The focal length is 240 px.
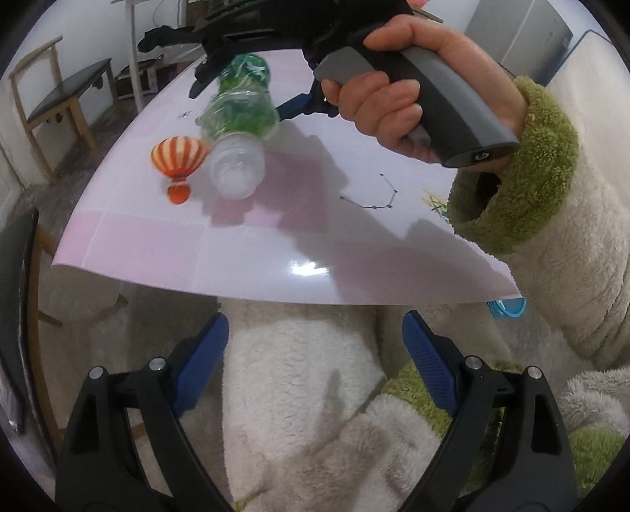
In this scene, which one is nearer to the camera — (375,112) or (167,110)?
(375,112)

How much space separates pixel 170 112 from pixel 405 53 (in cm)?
28.5

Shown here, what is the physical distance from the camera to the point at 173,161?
0.607 ft

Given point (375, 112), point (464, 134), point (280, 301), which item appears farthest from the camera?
point (280, 301)

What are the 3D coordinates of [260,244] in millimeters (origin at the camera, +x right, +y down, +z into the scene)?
(-40, -5, 172)

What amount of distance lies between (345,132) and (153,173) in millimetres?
225

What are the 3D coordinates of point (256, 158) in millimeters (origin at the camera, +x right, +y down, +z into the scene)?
(-39, -60, 146)

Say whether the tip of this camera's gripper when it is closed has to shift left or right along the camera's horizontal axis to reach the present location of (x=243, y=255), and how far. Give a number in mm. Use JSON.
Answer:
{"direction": "left", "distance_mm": 51}

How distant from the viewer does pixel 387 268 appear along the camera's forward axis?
0.188 meters

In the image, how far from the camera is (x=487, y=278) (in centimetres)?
21.3

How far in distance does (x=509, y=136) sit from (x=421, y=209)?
0.166 m

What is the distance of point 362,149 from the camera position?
0.866 ft

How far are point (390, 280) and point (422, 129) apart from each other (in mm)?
117

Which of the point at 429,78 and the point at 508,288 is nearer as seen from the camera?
the point at 429,78

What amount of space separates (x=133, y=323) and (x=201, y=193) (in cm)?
61.2

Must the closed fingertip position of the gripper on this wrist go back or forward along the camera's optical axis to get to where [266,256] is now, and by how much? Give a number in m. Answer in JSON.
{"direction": "forward", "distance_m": 0.038}

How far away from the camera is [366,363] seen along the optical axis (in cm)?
18.3

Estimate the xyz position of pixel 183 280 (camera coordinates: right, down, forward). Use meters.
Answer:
(-0.090, 0.020, 0.145)

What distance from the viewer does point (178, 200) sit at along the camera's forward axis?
0.173 meters

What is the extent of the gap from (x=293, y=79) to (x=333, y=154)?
0.728ft

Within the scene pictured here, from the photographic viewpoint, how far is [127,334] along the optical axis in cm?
50.7

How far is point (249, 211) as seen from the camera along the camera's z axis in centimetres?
18.3

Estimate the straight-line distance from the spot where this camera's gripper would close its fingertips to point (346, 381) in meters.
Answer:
0.079

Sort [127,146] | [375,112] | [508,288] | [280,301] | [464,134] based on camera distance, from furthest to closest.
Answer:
1. [508,288]
2. [127,146]
3. [280,301]
4. [375,112]
5. [464,134]

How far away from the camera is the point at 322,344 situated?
0.181 m

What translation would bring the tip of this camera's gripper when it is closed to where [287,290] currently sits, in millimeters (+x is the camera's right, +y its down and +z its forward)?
(-19, -9, 29)

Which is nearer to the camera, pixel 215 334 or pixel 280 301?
pixel 215 334
